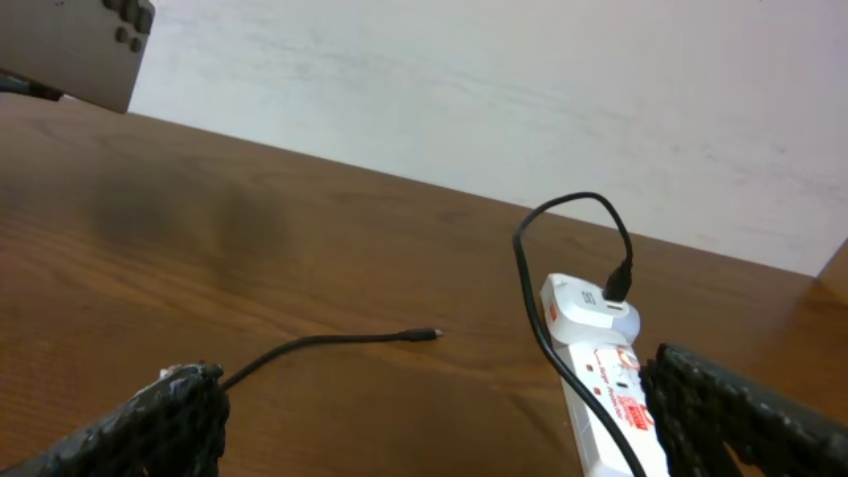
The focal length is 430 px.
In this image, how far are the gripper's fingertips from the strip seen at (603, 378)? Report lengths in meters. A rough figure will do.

About 0.26 m.

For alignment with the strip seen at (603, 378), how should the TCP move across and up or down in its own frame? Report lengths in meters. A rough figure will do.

Right 0.13 m; down 0.15 m.

